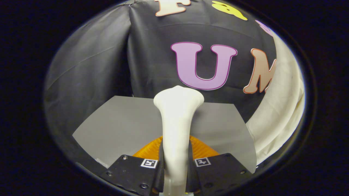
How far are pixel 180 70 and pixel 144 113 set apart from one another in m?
0.33

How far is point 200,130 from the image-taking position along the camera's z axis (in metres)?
0.19

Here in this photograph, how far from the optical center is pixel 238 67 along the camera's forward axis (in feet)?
1.12

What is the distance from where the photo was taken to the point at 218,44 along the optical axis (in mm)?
302

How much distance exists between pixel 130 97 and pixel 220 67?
0.45 m

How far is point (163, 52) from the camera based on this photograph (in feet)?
1.29

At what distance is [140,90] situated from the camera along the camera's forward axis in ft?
1.61

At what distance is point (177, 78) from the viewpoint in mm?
486

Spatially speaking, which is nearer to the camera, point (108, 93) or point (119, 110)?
point (119, 110)

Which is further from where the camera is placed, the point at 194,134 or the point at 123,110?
the point at 123,110

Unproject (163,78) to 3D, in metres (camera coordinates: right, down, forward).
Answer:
(-0.073, -0.151, 0.491)

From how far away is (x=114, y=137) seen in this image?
16.3 centimetres

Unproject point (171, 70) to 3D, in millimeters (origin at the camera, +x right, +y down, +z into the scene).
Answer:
(-28, -194, 459)

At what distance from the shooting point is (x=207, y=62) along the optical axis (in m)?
0.39

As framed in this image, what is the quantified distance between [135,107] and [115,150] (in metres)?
0.18

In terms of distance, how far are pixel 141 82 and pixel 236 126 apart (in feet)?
1.63

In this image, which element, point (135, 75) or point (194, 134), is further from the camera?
point (135, 75)
